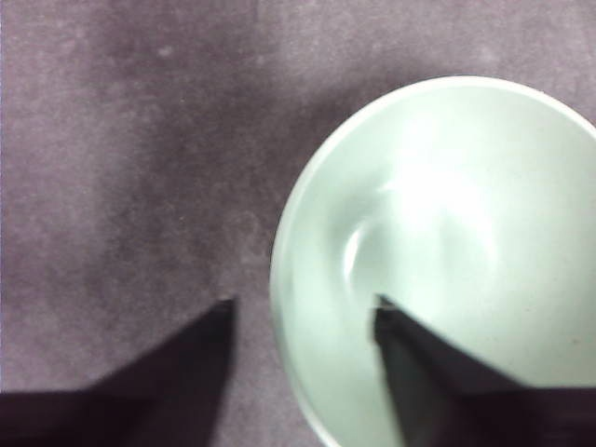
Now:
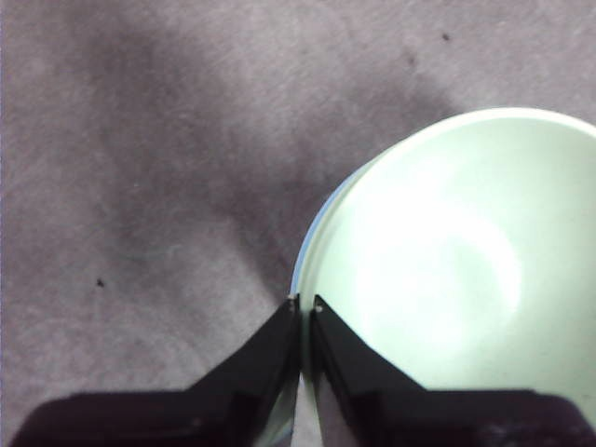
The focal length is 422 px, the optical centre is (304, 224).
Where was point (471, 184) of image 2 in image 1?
out of view
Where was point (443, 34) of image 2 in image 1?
out of view
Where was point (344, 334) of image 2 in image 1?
on the gripper
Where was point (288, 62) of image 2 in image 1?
out of view
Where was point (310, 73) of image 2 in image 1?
out of view
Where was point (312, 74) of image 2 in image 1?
out of view
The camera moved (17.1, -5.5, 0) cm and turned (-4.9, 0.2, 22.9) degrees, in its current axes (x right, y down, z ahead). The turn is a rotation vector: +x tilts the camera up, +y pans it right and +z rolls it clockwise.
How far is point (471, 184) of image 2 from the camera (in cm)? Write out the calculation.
Match in image 1: out of view, so can't triangulate
Depth ≈ 16.6 cm
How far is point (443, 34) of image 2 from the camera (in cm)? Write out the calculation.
Match in image 1: out of view, so can't triangulate
Depth ≈ 23.6 cm
